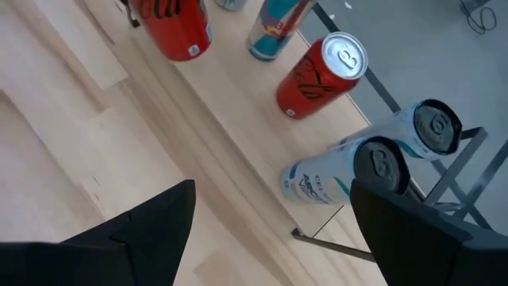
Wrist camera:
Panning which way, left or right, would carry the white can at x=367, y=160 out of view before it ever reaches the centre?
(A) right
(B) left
(B)
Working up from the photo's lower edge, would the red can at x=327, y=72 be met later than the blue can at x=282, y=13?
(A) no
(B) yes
(A)
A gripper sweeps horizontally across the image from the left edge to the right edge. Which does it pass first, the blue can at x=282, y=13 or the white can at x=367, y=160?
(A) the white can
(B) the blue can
(B)
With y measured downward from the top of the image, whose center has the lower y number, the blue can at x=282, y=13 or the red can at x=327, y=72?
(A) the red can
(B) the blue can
(B)
